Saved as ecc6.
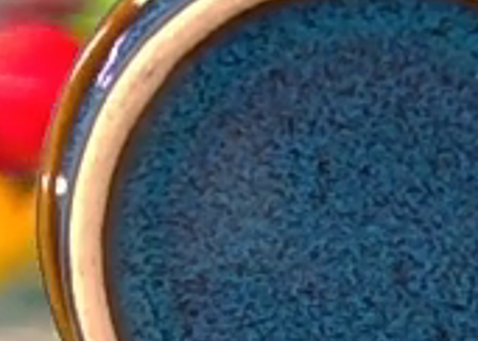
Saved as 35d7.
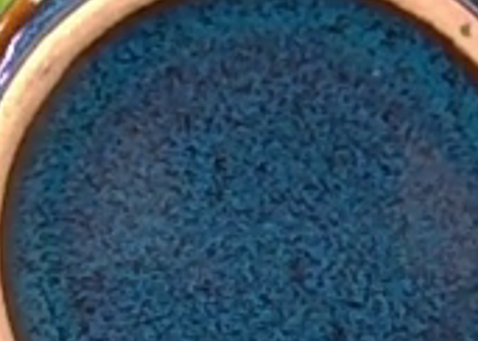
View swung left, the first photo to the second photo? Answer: no
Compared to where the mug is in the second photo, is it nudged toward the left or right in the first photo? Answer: right
